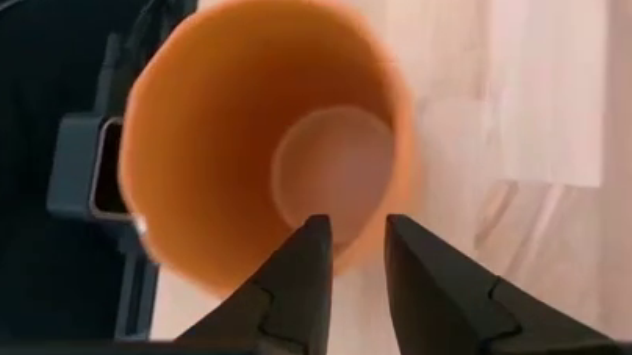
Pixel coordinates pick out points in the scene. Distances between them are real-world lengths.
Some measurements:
**Please give distance of point <463, 338> from point <310, 229>.**
3.9 centimetres

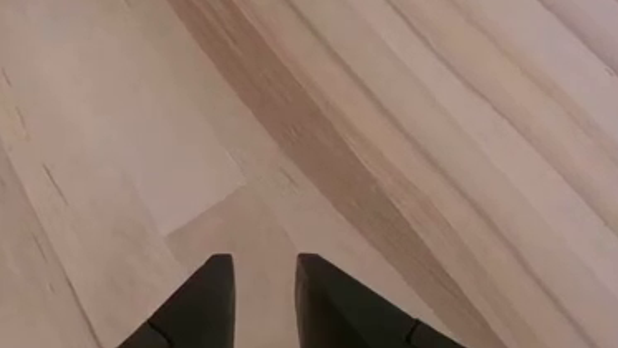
**Please give distance of point <43, 224> from point <398, 217>.**
16.1 centimetres

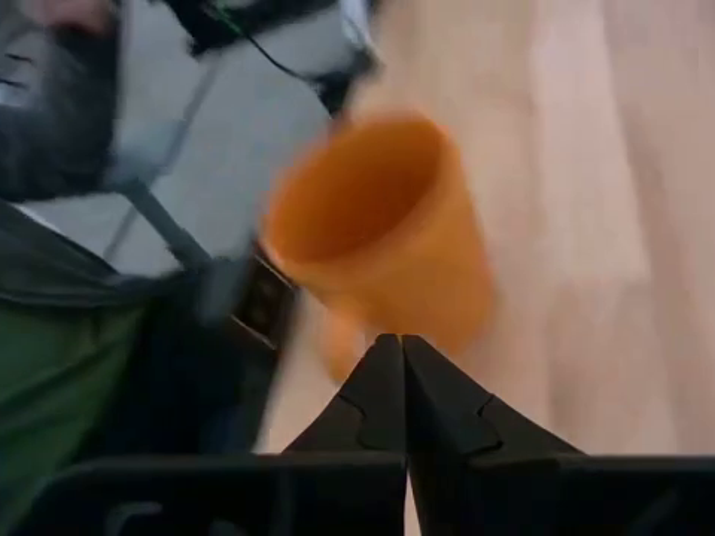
**Please give distance of point <152, 302> from point <641, 410>.**
60.8 centimetres

